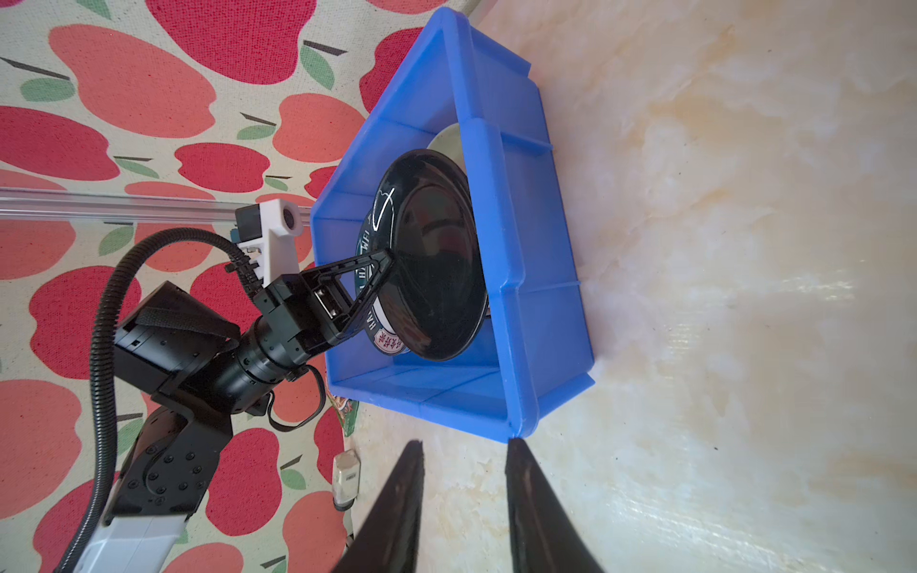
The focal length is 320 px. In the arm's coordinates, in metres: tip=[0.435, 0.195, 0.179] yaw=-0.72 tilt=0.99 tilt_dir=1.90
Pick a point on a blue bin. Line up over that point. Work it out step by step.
Blue bin: at (530, 303)
Going straight down, the gripper lands at: (673, 355)
Error right in the picture: about -0.053 m
Error up in the picture: about 0.031 m
Picture right, in the arm's axes = (cos(yaw), sin(yaw)) = (cos(-0.72), sin(-0.72)) = (0.752, -0.659)
Picture up, in the arm's axes = (-sin(yaw), cos(yaw)) = (0.659, 0.752)
Move = error right * picture right + error up * picture up = -0.053 * (0.752, -0.659) + 0.031 * (0.659, 0.752) = (-0.019, 0.058) m
Goal = tip + move = (0.435, 0.195) + (-0.019, 0.058) = (0.416, 0.253) m
Length of the move = sqrt((-0.019)^2 + 0.058^2) = 0.061 m
Lined up to begin with (within 0.02 m)? 0.061 >= 0.02, so no
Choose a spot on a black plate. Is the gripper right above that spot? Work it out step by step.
Black plate: at (421, 219)
Going straight down, the gripper lands at: (673, 355)
Error right in the picture: about -0.154 m
Error up in the picture: about 0.086 m
Picture right, in the arm's axes = (cos(yaw), sin(yaw)) = (cos(-0.72), sin(-0.72)) = (0.752, -0.659)
Picture up, in the arm's axes = (-sin(yaw), cos(yaw)) = (0.659, 0.752)
Move = error right * picture right + error up * picture up = -0.154 * (0.752, -0.659) + 0.086 * (0.659, 0.752) = (-0.059, 0.166) m
Goal = tip + move = (0.435, 0.195) + (-0.059, 0.166) = (0.376, 0.361) m
Length of the move = sqrt((-0.059)^2 + 0.166^2) = 0.176 m
Lined up (within 0.02 m)? 0.176 >= 0.02, so no
